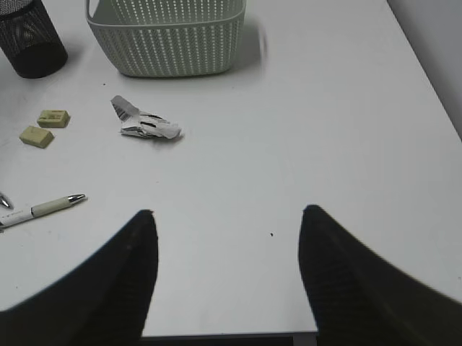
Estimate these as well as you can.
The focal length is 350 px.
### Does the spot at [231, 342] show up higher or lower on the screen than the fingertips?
lower

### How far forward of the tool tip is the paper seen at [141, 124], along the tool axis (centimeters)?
approx. 31.7cm

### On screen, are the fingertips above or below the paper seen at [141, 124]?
below

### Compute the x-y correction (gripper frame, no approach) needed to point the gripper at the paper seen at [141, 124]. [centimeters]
left by 10.1cm, down by 6.7cm

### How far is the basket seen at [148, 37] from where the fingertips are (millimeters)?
approx. 385mm

